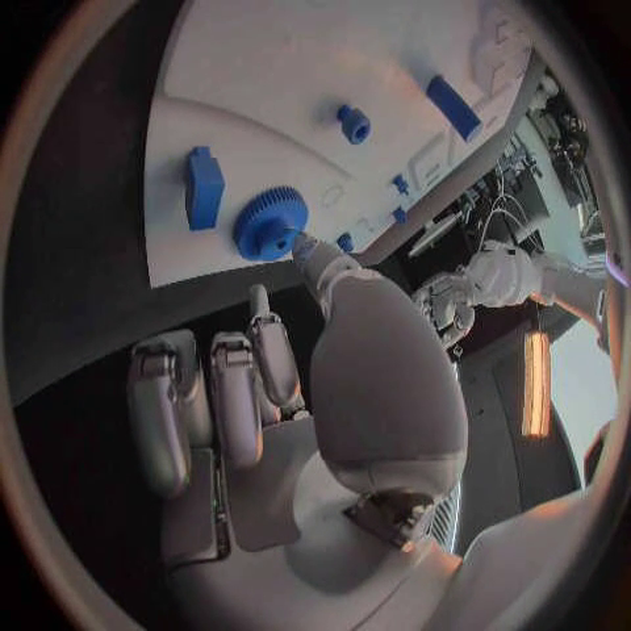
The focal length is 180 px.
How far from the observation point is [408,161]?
157mm

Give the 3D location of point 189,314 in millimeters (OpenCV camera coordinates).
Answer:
(-153, 0, 198)

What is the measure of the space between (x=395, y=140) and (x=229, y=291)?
8.97 inches

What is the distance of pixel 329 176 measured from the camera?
5.18 inches

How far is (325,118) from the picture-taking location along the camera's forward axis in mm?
76

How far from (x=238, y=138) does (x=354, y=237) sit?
0.821 feet

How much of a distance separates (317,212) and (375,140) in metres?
0.08

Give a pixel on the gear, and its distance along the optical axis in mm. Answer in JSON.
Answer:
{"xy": [270, 224], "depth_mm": 118}

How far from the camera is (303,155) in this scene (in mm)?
100

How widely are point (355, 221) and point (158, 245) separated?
232 mm

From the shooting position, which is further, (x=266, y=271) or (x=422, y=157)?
(x=266, y=271)

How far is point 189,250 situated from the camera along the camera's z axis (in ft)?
0.37

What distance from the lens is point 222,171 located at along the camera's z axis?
0.08 m

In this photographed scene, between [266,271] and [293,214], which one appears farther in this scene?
[266,271]

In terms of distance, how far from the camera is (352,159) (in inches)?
4.65

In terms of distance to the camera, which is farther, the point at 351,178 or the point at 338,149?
the point at 351,178

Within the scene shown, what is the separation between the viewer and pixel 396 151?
13.3 cm

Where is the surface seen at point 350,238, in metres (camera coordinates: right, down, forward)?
(0.061, -0.091, 0.252)
